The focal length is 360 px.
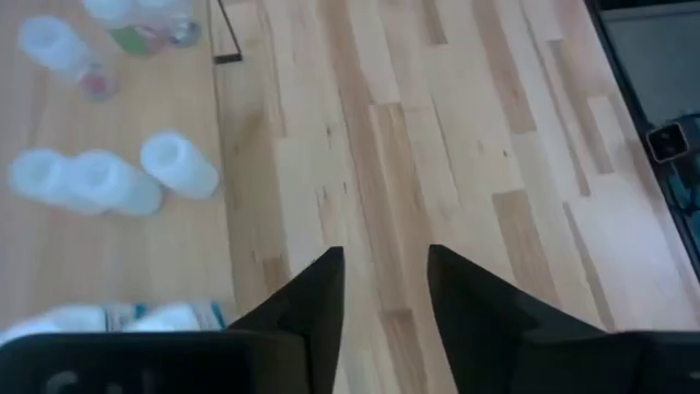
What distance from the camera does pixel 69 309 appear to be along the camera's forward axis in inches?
7.67

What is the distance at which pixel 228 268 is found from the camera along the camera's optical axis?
0.274 metres

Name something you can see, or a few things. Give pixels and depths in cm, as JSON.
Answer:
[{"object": "bottles", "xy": [175, 164], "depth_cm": 23.9}]

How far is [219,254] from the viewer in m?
0.276

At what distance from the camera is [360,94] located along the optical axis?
0.493m

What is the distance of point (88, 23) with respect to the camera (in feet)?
1.062

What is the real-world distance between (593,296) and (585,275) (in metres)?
0.025

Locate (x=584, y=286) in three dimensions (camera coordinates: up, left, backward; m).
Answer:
(-0.105, -0.284, -0.431)

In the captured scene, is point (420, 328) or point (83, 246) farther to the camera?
point (420, 328)

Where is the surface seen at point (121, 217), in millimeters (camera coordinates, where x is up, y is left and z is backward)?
(-13, 185, -281)

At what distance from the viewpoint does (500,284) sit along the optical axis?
0.079 metres

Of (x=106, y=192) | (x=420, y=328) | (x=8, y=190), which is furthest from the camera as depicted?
(x=420, y=328)

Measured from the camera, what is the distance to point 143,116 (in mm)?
303

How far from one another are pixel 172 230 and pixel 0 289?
128 millimetres

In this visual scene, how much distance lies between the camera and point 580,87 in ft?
1.678

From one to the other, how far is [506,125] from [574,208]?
0.462 ft

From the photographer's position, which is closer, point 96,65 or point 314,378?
point 314,378

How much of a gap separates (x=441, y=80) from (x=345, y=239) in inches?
10.49
